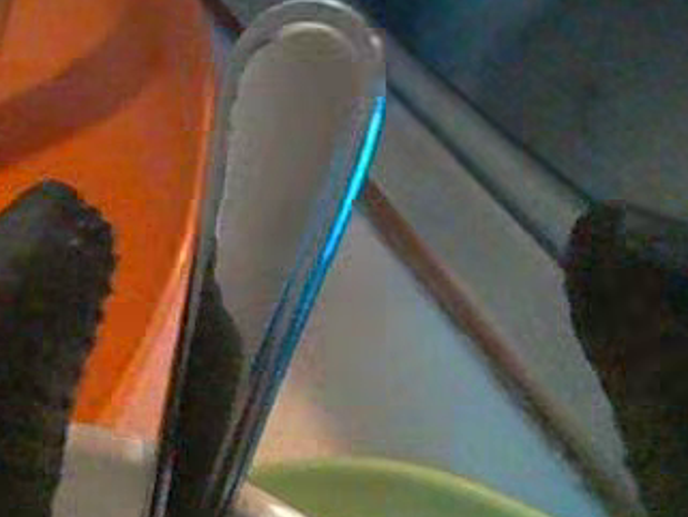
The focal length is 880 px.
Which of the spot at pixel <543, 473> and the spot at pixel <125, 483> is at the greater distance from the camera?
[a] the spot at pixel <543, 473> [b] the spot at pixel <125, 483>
[a] the spot at pixel <543, 473>
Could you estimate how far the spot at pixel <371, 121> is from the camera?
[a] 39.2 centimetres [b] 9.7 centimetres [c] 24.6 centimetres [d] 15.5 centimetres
[b] 9.7 centimetres
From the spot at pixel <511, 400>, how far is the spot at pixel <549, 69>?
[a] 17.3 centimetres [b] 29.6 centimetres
[b] 29.6 centimetres
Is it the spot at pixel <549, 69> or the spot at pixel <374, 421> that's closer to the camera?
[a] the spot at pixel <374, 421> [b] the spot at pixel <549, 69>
[a] the spot at pixel <374, 421>
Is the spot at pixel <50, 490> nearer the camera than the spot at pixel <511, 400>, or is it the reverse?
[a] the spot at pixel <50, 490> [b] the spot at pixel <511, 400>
[a] the spot at pixel <50, 490>
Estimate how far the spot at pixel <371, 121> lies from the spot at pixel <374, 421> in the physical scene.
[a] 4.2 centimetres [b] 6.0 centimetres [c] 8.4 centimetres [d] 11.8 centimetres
[c] 8.4 centimetres
